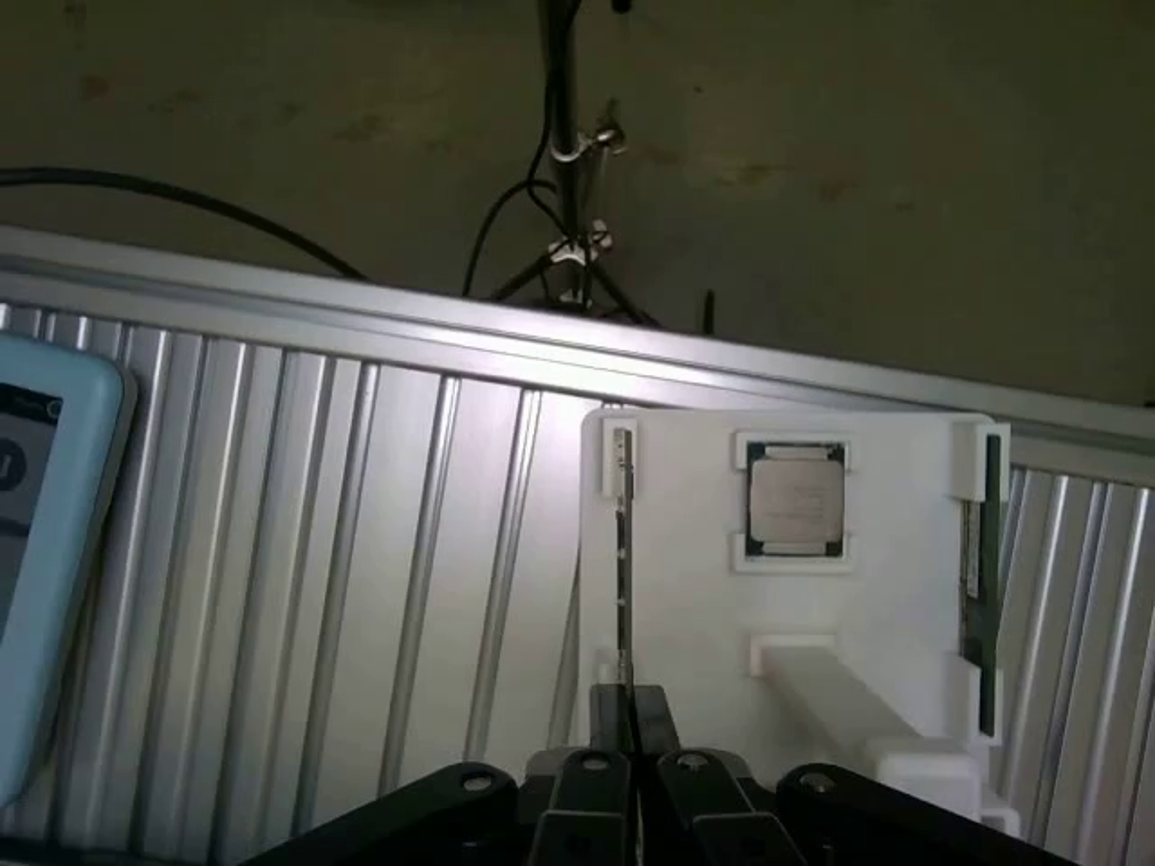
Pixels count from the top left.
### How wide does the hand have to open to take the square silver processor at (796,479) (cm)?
Approx. 4.3 centimeters

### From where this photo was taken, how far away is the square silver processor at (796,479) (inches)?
Approx. 12.7 inches

